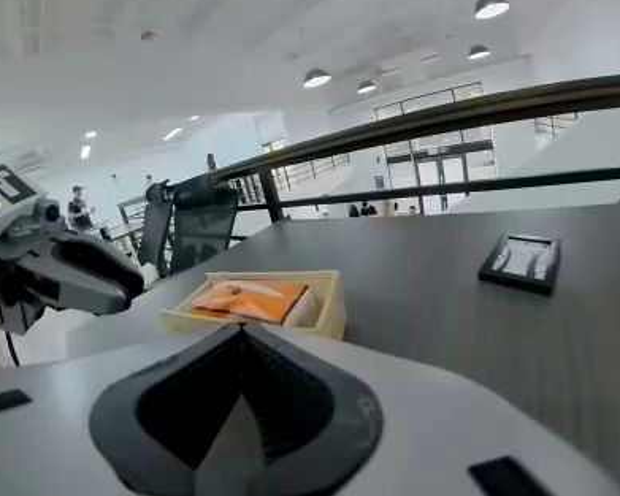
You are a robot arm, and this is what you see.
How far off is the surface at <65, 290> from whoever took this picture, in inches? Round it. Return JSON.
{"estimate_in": 5}
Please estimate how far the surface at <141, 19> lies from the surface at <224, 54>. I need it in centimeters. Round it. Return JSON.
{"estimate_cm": 178}
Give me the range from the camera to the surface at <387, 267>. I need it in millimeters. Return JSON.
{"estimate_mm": 467}
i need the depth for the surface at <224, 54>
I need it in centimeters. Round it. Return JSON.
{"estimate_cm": 333}
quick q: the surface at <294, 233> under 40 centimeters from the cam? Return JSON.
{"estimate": false}
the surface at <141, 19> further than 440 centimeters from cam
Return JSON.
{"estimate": false}
